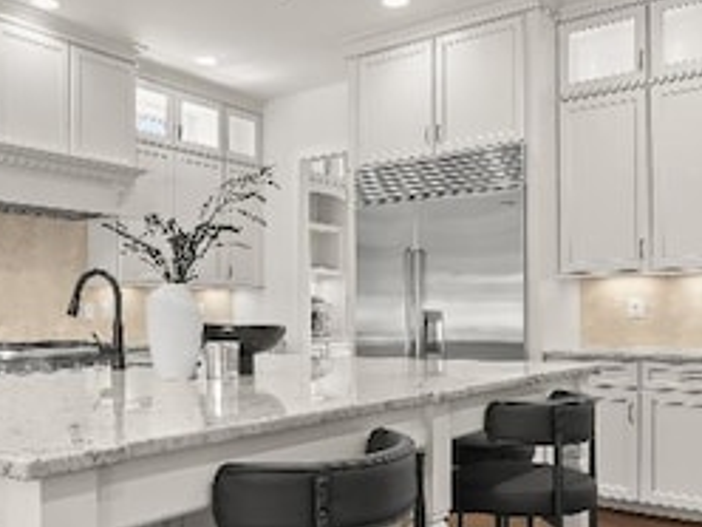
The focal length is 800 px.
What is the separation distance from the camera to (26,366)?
182 inches

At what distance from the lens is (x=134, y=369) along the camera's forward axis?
283 centimetres

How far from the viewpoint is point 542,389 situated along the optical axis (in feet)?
9.76

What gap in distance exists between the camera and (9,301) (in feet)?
17.7

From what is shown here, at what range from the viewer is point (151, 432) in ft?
4.66

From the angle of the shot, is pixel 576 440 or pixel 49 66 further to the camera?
pixel 49 66

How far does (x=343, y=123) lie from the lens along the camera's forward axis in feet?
22.5

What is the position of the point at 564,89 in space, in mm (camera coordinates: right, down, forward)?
(1328, -1071, 5156)

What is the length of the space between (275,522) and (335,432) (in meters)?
0.49

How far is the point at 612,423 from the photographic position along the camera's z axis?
471 cm

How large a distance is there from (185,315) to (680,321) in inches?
143

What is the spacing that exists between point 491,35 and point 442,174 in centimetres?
91

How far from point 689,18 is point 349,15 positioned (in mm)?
2072

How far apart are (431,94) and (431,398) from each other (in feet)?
11.9

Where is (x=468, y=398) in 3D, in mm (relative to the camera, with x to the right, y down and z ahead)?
(344, 403, 2359)

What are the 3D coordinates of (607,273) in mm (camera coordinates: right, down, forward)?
(1545, 75, 4928)

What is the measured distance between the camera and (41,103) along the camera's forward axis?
5171 millimetres

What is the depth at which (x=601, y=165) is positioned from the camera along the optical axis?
196 inches

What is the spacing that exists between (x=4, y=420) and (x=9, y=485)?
32 centimetres

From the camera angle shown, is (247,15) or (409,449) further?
(247,15)

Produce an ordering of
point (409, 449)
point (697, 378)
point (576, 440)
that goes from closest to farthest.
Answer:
1. point (409, 449)
2. point (576, 440)
3. point (697, 378)

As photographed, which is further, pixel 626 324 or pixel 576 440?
pixel 626 324

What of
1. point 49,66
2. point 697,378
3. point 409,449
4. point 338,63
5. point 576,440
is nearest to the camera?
point 409,449
